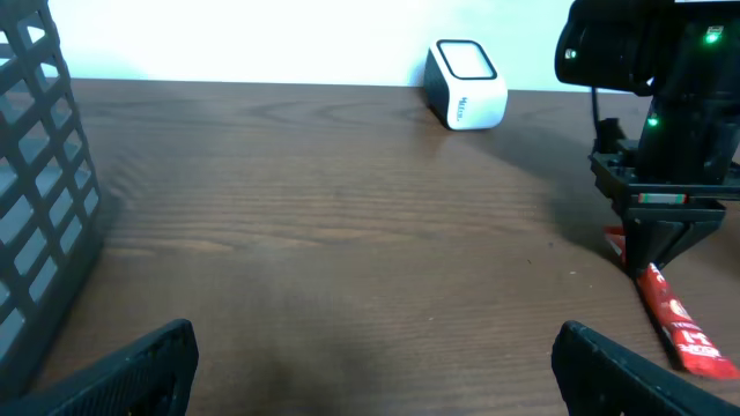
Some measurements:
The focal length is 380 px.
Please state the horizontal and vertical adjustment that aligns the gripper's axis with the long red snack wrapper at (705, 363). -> right by 23.1 centimetres; down by 13.8 centimetres
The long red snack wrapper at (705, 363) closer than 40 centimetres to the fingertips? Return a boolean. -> true
